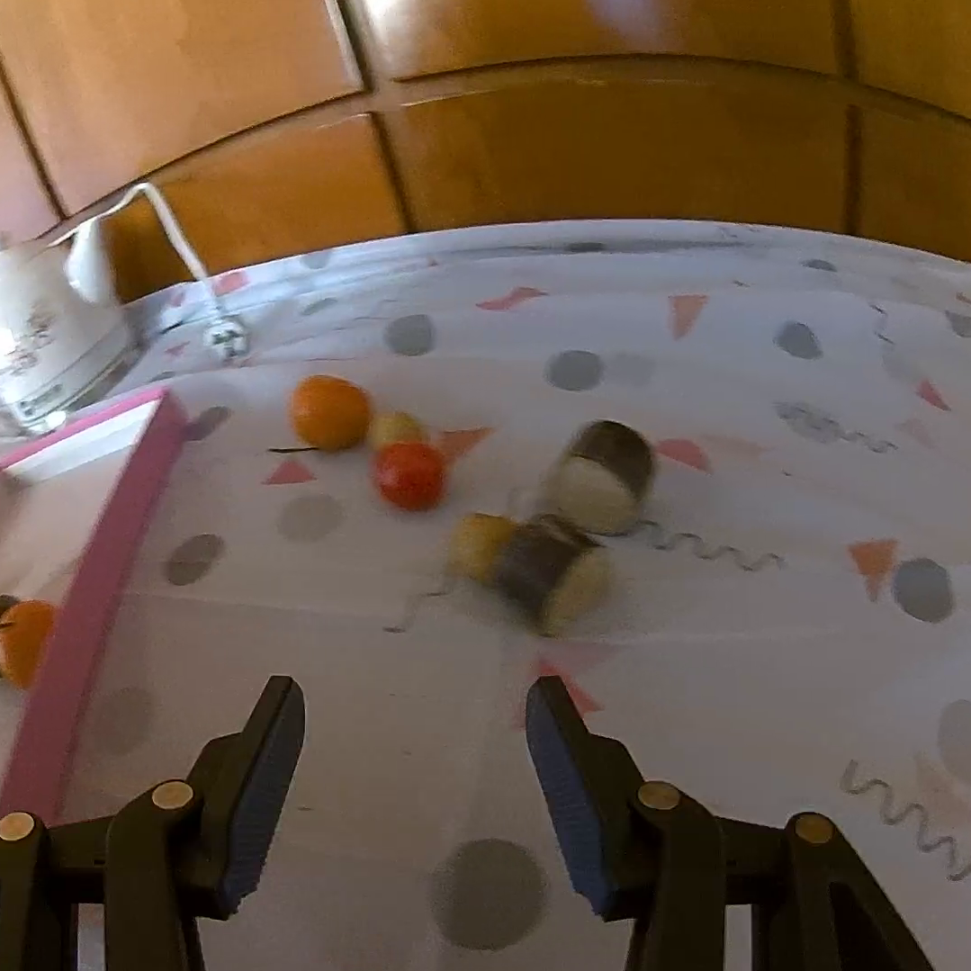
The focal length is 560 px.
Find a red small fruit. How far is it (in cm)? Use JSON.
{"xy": [408, 474], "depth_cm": 21.9}
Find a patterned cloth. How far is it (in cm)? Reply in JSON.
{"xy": [873, 612], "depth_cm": 14.4}
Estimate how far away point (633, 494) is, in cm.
18.3
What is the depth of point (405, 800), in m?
0.148
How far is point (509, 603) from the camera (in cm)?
18.8
